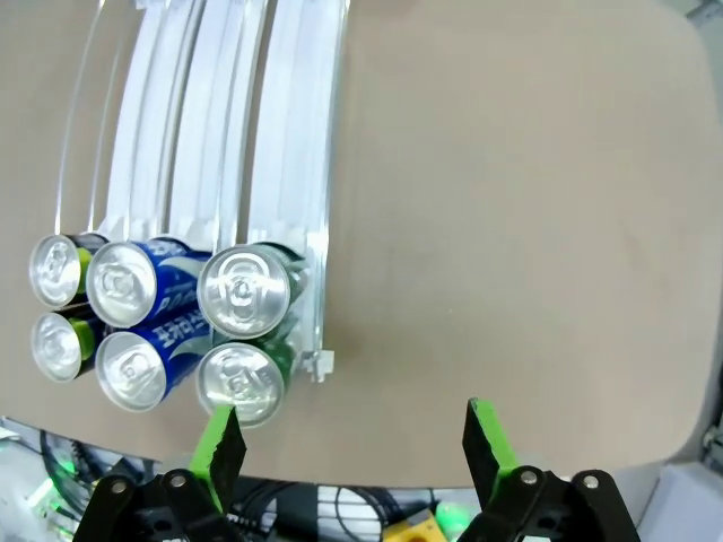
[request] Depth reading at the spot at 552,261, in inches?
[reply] 14.3
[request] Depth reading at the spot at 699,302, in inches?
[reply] 14.7
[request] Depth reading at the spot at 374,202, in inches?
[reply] 13.9
